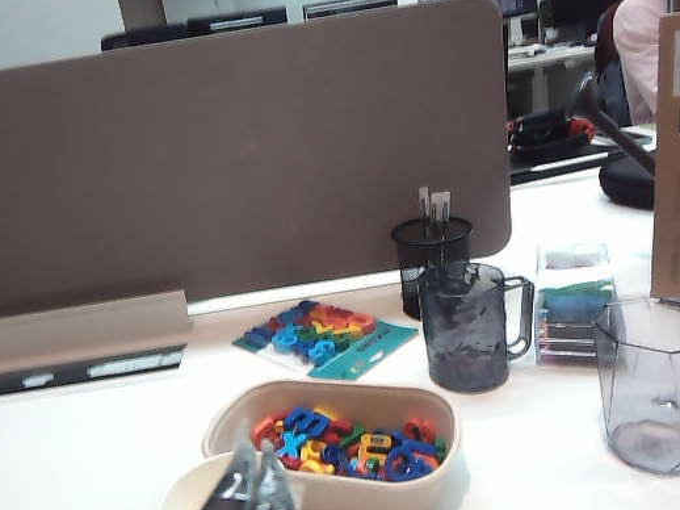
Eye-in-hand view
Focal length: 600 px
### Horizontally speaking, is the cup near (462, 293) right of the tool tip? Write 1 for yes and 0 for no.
1

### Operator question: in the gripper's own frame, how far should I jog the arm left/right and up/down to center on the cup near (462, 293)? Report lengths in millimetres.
right 133 millimeters and down 236 millimeters

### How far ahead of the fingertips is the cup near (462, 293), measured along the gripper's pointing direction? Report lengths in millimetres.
349 millimeters

